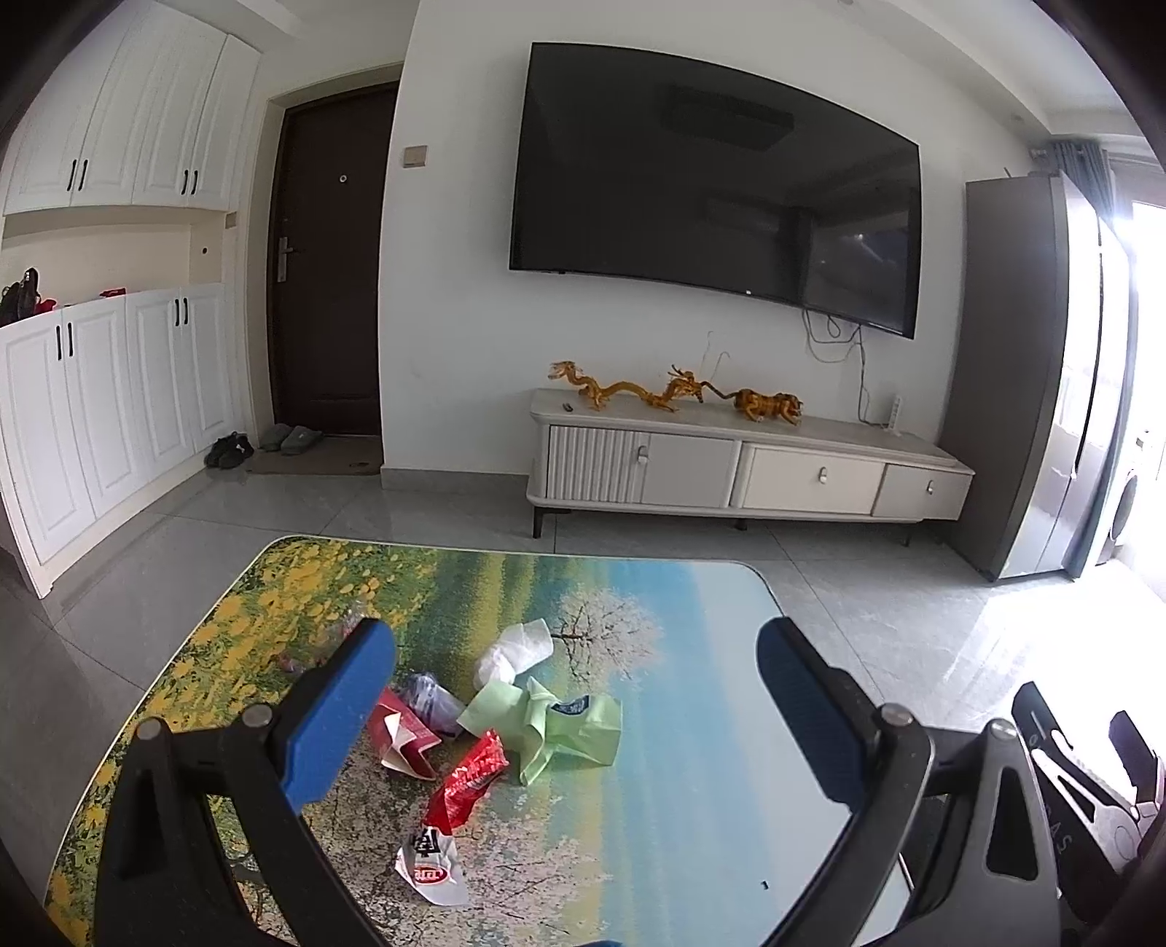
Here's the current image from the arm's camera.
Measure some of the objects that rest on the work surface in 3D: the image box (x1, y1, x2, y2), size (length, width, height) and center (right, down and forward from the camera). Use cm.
1. red plastic wrapper: [424, 730, 508, 836]; [6.7, 1.6, 4.3]; [-6.6, 18.3, 20.5] cm

